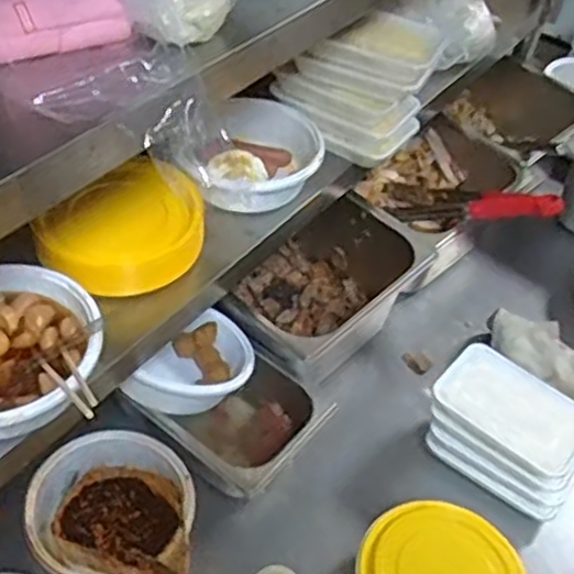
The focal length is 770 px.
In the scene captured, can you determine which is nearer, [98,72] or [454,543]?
[98,72]

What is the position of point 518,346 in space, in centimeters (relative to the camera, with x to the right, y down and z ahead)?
(31.3, 8.1, 104.5)

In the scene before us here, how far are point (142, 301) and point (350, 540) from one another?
369 mm

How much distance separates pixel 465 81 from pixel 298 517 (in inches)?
33.23

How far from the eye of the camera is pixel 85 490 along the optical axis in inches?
32.06

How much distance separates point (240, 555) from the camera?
84.3 centimetres

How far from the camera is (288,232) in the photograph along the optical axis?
43.90 inches

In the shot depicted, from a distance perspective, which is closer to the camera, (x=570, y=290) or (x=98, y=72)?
(x=98, y=72)

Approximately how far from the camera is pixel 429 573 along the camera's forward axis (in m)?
0.789

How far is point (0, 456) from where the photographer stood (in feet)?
2.117

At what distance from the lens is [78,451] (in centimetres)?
82.8

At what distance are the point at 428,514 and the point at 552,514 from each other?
0.549 feet

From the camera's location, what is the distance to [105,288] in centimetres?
78.1

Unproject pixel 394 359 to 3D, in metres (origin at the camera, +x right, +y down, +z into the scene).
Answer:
(0.144, 0.097, 1.034)

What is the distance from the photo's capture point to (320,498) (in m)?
0.906

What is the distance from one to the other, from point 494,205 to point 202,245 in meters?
0.430

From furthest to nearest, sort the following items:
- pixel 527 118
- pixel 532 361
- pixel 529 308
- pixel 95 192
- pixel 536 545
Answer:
pixel 527 118 → pixel 529 308 → pixel 532 361 → pixel 536 545 → pixel 95 192

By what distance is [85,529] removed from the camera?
31.33 inches

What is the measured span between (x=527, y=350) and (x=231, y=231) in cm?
45.2

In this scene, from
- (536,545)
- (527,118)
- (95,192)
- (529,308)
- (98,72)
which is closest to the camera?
(98,72)

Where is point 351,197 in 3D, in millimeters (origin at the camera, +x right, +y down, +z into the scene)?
(88, -122, 1053)

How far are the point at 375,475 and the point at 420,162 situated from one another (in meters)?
0.531

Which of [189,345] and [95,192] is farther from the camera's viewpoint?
[189,345]
